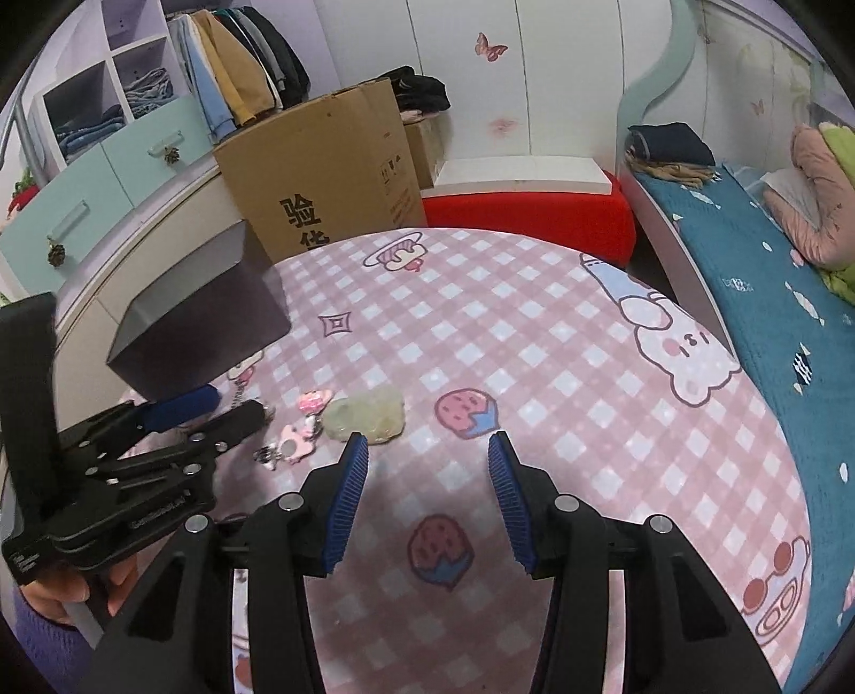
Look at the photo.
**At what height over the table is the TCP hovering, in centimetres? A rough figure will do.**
The tips are 2cm up.

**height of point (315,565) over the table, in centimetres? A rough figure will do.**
Its height is 7cm.

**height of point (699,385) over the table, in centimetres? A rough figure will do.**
It's 0cm up.

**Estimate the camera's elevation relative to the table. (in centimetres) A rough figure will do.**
It's 14cm up.

